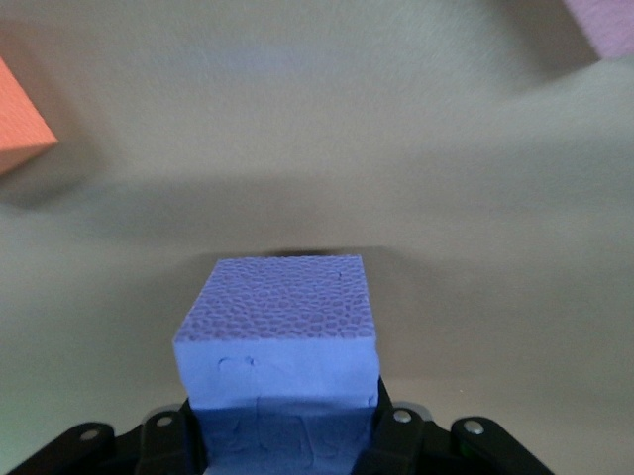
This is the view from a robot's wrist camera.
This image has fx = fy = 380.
Camera distance of the purple block at (277,327)? Use millimetres. Roughly is fine. Reply in plain English.
Answer: The camera's distance to the purple block at (277,327) comes out to 108 mm.
how far the surface at (511,77) from the purple block at (277,327)
Use millimetres. Roughly is fine. Reply in plain English.
Answer: The distance separating the surface at (511,77) and the purple block at (277,327) is roughly 136 mm.
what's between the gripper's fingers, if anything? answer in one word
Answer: block
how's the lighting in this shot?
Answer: it's fairly dim and soft, with blurry shadows across the surface.
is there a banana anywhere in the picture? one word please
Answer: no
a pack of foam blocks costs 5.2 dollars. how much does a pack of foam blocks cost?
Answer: 5.2 dollars
What distance separates the surface at (439,190) from the camera? Use millimetres. Roughly is fine. Reply in plain English.
Answer: Looking through the camera, the surface at (439,190) is about 173 mm away.
